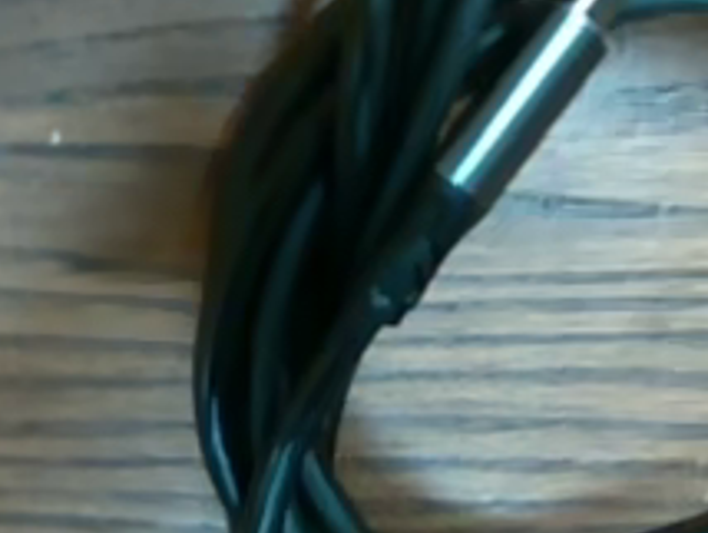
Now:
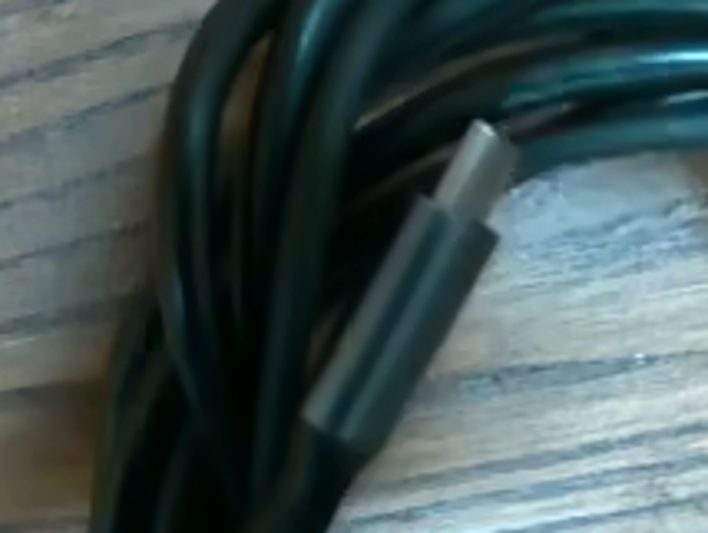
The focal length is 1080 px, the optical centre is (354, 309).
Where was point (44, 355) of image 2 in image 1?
[170, 118]
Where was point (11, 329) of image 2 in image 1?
[145, 90]
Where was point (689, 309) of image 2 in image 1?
out of view
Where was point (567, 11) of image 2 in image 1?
out of view
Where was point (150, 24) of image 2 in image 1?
out of view
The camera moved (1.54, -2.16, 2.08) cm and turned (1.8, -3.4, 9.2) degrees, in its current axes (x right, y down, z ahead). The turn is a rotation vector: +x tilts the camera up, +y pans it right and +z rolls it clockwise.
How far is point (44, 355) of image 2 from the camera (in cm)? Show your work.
Match in image 1: (170, 118)
Lens distortion: small
Corrected for the turn = (170, 118) rotated by (-1.8, 3.4, -9.2) degrees = (211, 181)
Parallax in y = 181 - 355 = -174 px
Pixels from centre = 181 - 309 = -128 px
Depth = (focal length · move down - pixels from centre · move ahead) / parallax = (1080 · (-2.16) - (-128) · 2.08) / (-174) = (-2332.8 - (-266.24)) / (-174) = -2066.56 / (-174) = 11.9 cm
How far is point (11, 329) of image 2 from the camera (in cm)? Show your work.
Match in image 1: (145, 90)
Lens distortion: small
Corrected for the turn = (145, 90) rotated by (-1.8, 3.4, -9.2) degrees = (182, 158)
Parallax in x = 182 - 11 = 171 px
Pixels from centre = 182 - 354 = -172 px
Depth = (focal length · move right - pixels from centre · move ahead) / parallax = (1080 · 1.54 - (-172) · 2.08) / 171 = (1663.2 - (-357.76)) / 171 = 2020.96 / 171 = 11.8 cm
